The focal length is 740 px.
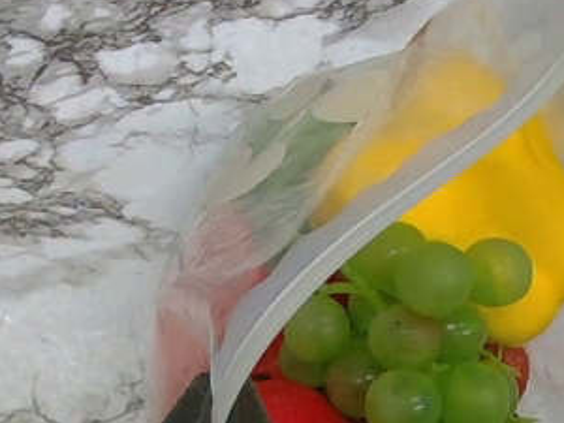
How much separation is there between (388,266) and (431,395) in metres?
0.037

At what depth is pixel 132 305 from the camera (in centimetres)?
34.6

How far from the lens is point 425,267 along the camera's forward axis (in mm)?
194

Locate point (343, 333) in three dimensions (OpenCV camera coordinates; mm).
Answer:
(17, 35, 210)

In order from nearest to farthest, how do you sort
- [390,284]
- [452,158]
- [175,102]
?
[452,158] → [390,284] → [175,102]

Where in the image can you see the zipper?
(403, 187)

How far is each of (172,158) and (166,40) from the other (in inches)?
2.47

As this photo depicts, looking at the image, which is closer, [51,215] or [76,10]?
[51,215]

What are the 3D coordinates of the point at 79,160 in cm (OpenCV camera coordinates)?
(-9.9, -2.4, 36.2)

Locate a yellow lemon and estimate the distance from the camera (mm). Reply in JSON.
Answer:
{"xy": [516, 196], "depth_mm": 215}

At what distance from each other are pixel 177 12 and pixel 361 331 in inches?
9.26

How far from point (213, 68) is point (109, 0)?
6.4 centimetres

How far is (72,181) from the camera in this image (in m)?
0.359

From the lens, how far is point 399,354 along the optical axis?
0.197 meters

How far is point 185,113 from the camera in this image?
14.74 inches

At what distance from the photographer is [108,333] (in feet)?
1.120

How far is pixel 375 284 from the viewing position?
209mm

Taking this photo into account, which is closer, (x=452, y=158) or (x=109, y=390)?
(x=452, y=158)

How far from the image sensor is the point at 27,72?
1.218 feet
